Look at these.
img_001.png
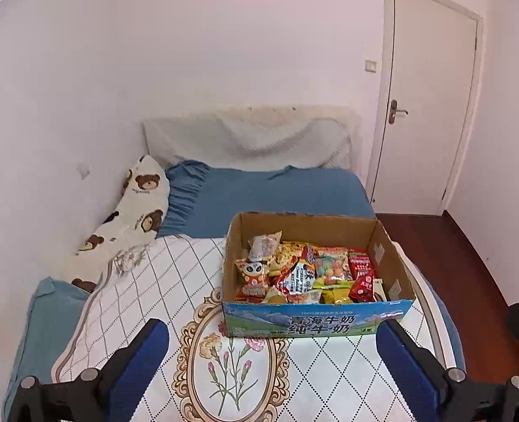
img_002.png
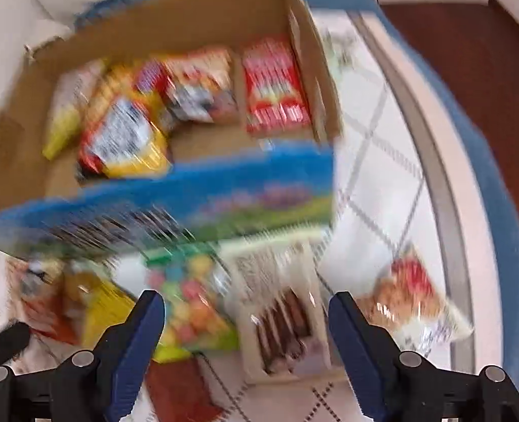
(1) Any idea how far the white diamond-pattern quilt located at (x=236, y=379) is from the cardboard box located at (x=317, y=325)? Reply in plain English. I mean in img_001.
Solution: Best guess: 17.5 cm.
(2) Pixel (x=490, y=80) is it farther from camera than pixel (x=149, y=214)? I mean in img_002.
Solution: Yes
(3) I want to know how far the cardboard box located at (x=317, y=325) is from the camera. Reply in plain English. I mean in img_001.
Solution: About 39.7 cm from the camera.
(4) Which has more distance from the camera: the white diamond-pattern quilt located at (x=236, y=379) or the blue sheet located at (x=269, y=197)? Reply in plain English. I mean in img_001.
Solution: The blue sheet sits farther back.
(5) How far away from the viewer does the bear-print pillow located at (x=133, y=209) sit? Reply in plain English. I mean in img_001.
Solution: 135.9 cm from the camera.
